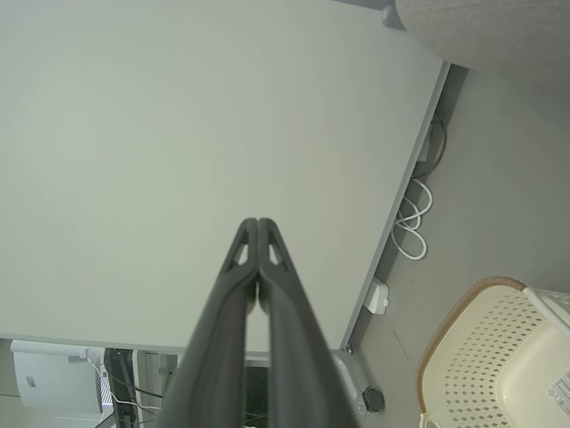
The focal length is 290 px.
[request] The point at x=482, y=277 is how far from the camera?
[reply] 59.5 centimeters
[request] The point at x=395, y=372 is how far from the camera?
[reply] 82.4 centimeters
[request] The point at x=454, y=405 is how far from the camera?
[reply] 50.0 centimeters
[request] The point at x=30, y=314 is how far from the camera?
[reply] 76.3 centimeters
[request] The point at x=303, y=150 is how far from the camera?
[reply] 67.7 centimeters
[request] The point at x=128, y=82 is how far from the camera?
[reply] 55.9 centimeters
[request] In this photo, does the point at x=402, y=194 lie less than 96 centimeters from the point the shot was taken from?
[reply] Yes
